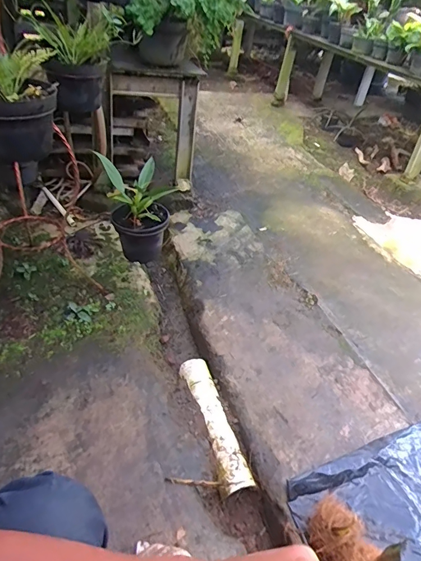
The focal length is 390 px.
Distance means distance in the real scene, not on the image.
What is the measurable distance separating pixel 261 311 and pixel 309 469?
21.17 inches

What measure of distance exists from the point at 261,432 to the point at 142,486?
12.45 inches

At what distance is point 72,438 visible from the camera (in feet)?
3.073

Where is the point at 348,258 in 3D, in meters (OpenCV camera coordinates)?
(0.600, -0.096, 1.700)

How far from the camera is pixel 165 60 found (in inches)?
56.90

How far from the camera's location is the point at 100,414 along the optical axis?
997 millimetres

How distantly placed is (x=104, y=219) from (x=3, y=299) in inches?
23.21

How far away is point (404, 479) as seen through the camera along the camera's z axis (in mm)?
925

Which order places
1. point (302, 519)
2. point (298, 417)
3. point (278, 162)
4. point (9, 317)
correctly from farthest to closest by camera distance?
point (278, 162) → point (9, 317) → point (298, 417) → point (302, 519)

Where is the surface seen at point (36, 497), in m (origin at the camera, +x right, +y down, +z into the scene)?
(-0.182, 0.227, 0.410)

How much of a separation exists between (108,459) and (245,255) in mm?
943

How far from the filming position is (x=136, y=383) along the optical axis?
1076mm

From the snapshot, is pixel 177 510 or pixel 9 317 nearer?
pixel 177 510

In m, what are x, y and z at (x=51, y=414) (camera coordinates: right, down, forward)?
(-0.394, 0.333, 0.970)

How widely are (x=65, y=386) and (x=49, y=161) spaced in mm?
1181

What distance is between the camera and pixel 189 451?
960 millimetres

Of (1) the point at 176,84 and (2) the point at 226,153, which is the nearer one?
(1) the point at 176,84

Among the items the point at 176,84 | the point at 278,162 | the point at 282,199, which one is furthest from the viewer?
the point at 278,162

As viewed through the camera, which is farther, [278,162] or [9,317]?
[278,162]

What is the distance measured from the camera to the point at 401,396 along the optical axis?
1.118 meters

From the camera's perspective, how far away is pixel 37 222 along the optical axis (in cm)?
160.5

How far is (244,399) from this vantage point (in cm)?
107.3

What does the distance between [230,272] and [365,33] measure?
1.866 metres
